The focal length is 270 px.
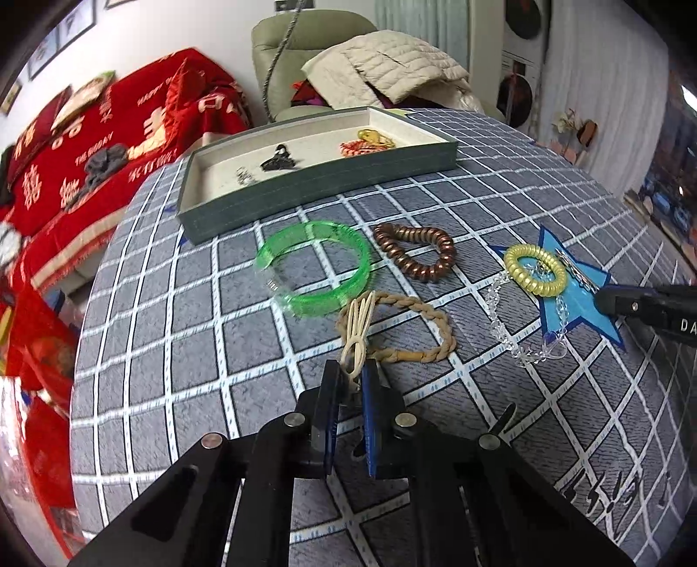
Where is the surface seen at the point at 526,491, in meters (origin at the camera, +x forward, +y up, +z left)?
(0.043, -0.048, -0.044)

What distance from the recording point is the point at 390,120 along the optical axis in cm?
33.3

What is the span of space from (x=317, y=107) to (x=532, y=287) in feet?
2.777

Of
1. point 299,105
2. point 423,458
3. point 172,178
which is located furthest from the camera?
point 299,105

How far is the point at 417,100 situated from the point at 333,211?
2.331 feet

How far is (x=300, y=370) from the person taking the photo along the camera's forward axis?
13.3 cm

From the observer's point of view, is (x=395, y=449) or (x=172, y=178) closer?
(x=395, y=449)

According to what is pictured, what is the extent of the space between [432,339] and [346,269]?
0.235 feet

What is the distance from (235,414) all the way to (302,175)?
7.24 inches

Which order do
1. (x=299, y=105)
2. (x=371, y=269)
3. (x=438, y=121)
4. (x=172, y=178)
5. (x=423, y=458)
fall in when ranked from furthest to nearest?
(x=299, y=105) > (x=438, y=121) > (x=172, y=178) > (x=371, y=269) > (x=423, y=458)

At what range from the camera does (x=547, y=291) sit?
0.456ft

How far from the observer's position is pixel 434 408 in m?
0.117

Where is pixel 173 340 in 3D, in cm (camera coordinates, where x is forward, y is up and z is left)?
(14.6, -2.7, 11.6)

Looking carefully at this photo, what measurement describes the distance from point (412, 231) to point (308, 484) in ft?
0.542

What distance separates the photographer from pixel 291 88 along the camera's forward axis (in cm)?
88.3

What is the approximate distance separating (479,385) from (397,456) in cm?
7.5

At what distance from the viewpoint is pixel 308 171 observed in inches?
8.08

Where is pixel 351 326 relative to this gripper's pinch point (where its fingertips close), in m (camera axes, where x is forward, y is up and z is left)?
(0.010, 0.020, 0.000)

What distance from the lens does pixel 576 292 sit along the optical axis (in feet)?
0.503

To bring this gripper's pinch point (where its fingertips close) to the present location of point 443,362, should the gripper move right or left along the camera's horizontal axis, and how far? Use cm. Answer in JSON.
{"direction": "right", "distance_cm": 4.8}

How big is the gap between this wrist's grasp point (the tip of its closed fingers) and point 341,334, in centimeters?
2.0

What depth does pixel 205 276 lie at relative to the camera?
180mm

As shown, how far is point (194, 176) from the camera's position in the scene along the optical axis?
0.270 m

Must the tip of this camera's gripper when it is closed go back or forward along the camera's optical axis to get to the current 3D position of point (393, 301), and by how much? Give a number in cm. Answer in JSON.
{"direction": "forward", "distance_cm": 2.3}

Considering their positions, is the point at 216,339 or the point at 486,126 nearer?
the point at 216,339

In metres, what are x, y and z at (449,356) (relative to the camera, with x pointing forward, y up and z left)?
(0.133, -0.030, -0.052)

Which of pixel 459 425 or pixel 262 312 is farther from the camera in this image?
pixel 262 312
